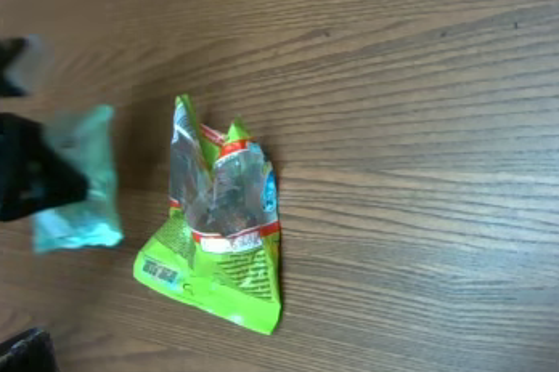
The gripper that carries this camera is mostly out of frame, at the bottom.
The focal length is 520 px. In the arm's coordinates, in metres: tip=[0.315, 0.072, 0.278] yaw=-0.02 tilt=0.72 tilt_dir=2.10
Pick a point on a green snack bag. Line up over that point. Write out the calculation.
Green snack bag: pixel (206, 263)
Where the gripper would land: (487, 282)
Offset right in the image: about -0.206 m
Offset up in the image: about 0.012 m
Image right, in the arm's axes = (cos(yaw), sin(yaw)) = (cos(-0.02), sin(-0.02)) = (1.000, -0.020)
Image up, in the arm's axes = (-sin(yaw), cos(yaw)) = (0.020, 1.000)
Move = offset right * image right + offset up * image up = -0.206 * (1.000, -0.020) + 0.012 * (0.020, 1.000) = (-0.206, 0.016) m
Goal = tip + move = (0.315, 0.072) + (-0.206, 0.016) = (0.109, 0.088) m
Distance to move = sqrt((-0.206)^2 + 0.016^2) = 0.207 m
Lined up to begin with (within 0.02 m)? 0.207 >= 0.02, so no
